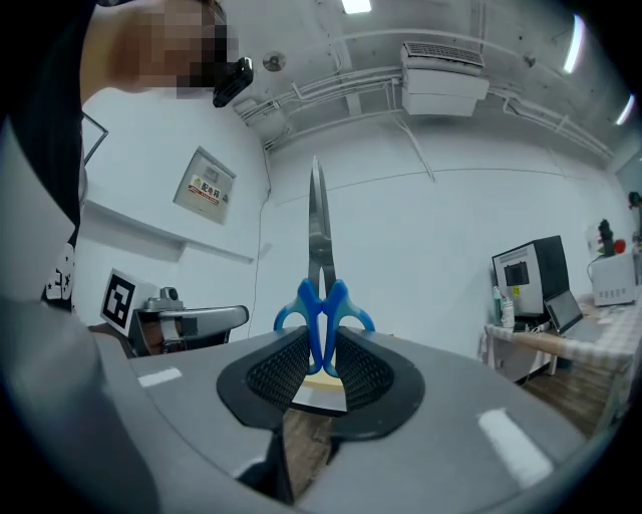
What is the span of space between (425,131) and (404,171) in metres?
0.832

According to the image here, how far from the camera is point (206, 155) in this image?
1009 mm

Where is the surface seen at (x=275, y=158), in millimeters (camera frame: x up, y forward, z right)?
(1388, 1950, -677)

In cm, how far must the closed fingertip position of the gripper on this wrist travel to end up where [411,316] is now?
117.7

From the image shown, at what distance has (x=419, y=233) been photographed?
3.664ft

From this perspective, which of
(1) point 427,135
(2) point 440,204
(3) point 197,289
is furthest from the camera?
(1) point 427,135

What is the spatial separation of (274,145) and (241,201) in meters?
1.108

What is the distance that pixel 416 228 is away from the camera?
3.723ft

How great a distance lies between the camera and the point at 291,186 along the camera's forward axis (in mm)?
1705

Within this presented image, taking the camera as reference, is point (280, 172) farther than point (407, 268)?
Yes

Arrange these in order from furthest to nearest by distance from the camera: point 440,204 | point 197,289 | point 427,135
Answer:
1. point 427,135
2. point 440,204
3. point 197,289

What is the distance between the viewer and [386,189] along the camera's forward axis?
1.314 meters

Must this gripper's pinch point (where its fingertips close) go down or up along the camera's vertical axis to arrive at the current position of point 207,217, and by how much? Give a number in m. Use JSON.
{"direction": "up", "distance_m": 0.340}

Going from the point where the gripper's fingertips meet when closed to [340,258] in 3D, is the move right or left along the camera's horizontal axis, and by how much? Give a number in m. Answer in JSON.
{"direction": "right", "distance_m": 0.169}

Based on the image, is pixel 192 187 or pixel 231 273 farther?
pixel 231 273

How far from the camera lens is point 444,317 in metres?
0.886

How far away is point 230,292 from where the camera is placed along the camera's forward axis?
1175 millimetres

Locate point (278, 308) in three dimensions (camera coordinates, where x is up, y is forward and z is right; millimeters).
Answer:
(-521, 1338, -405)

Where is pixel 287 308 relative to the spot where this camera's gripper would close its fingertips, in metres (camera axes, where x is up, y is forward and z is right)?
(0.011, 0.003, -0.019)

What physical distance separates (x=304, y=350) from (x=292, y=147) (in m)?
2.445

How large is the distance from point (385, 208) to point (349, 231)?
39.1cm

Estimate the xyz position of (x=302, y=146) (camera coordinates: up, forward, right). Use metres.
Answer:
(1.484, 1.835, -0.267)

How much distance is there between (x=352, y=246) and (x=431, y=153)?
4.566ft

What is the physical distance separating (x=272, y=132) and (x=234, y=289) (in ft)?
6.605

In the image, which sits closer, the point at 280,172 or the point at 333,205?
the point at 333,205

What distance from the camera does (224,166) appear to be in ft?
3.903

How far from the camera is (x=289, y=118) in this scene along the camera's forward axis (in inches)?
61.59
